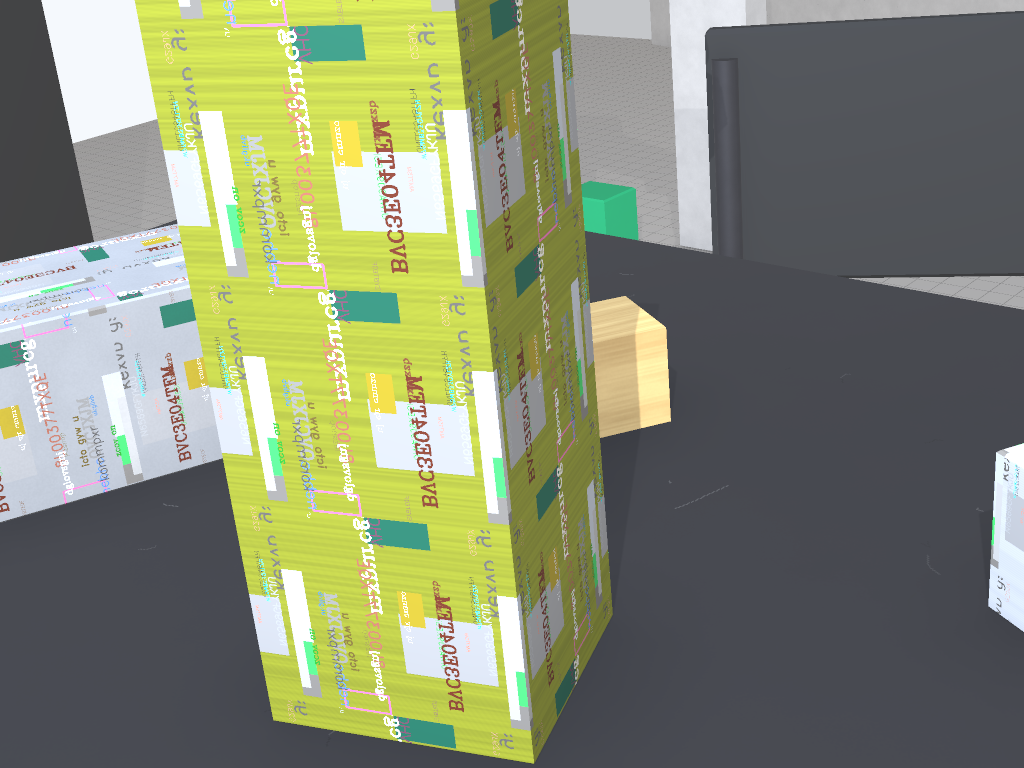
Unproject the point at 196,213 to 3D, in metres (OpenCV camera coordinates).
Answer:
(-0.071, -0.038, 0.323)

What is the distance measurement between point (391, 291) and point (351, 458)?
0.149 feet

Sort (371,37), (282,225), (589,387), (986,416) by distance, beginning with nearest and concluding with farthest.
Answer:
(371,37) < (282,225) < (589,387) < (986,416)

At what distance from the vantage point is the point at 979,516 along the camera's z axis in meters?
0.446

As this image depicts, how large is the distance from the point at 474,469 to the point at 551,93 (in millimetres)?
90

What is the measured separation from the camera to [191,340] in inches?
20.08

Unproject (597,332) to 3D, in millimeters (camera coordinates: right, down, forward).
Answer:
(30, -18, 513)

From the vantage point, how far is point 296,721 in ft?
1.243

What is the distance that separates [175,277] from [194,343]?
0.081ft

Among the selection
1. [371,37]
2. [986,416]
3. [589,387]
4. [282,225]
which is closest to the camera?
[371,37]

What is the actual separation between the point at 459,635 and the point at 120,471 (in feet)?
0.695

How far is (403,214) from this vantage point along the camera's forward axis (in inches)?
11.99

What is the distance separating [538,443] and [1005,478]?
0.129 m

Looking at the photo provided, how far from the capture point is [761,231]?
1.588 metres

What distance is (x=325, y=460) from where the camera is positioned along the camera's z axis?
33.9 centimetres

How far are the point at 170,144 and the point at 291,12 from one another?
45 mm

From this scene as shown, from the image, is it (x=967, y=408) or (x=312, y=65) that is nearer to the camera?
(x=312, y=65)

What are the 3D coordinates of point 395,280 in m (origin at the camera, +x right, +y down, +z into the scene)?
(-0.025, -0.022, 0.312)

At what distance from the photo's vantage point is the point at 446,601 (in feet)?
1.129

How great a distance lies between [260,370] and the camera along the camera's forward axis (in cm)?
33.5

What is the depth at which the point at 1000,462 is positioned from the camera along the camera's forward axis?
1.246 feet

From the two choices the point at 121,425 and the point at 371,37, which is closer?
the point at 371,37

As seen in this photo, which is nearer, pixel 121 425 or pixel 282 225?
pixel 282 225
